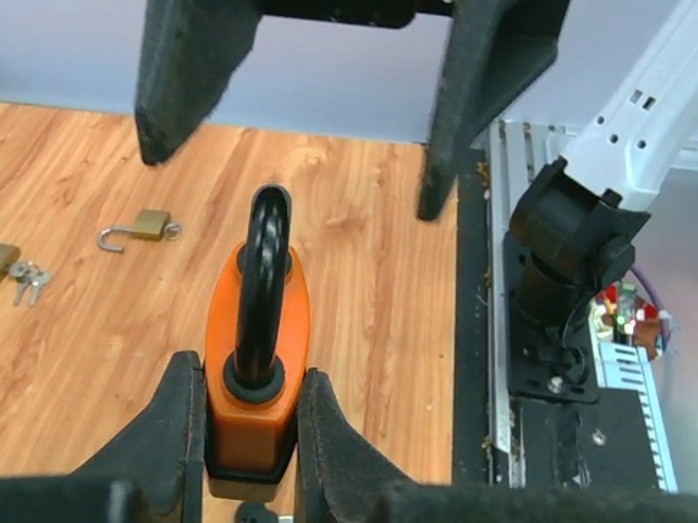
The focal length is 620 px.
Relative to the camera, is the surface at [590, 362] farther off than the surface at [597, 131]?
Answer:
yes
The surface at [416, 405] is how far from the camera in centimetres? Answer in a sentence.
Answer:
From where the picture was taken, the surface at [416, 405] is about 51.5 centimeters away.
Would you say the surface at [695, 330] or the surface at [554, 270] is farther from the camera? Answer in a sentence.
Answer:
Comparing how far the surface at [695, 330] and the surface at [554, 270] are from the camera, the farther is the surface at [695, 330].
What is the distance between the surface at [144, 349] and the surface at [695, 330], measured point to point in centimetres? Answer in a sentence.
Answer:
The real-world distance between the surface at [144, 349] and the surface at [695, 330] is approximately 49.3 centimeters.
How far does the camera sit from the surface at [144, 349] in centimetres? Answer in a sentence.
Answer:
The photo places the surface at [144, 349] at a depth of 52.9 centimeters.
How far is the surface at [590, 362] located from the surface at [416, 405] in centimetres? Answer in a sentence.
Answer:
A string stretched from the surface at [590, 362] to the surface at [416, 405] would measure 15.8 centimeters.
